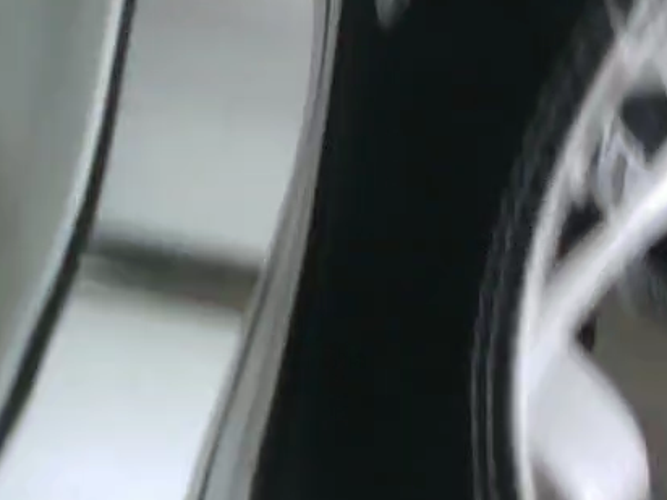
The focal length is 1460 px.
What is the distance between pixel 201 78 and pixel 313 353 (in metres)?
0.143

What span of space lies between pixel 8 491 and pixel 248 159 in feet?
0.265

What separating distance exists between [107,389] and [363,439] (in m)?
0.122

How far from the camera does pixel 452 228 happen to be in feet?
0.485

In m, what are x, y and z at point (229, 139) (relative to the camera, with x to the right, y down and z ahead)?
(-0.020, -0.021, 0.285)

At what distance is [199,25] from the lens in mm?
289

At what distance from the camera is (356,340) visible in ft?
0.494

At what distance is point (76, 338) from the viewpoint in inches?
10.33

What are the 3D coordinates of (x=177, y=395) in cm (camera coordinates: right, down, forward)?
(-2.8, 2.7, 26.9)

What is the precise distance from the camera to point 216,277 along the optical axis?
278mm

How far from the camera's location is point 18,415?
251 mm

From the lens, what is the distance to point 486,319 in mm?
147

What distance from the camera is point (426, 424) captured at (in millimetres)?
148

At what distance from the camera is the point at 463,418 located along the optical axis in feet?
0.481

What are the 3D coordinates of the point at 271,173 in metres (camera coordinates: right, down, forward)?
(-0.012, -0.015, 0.288)
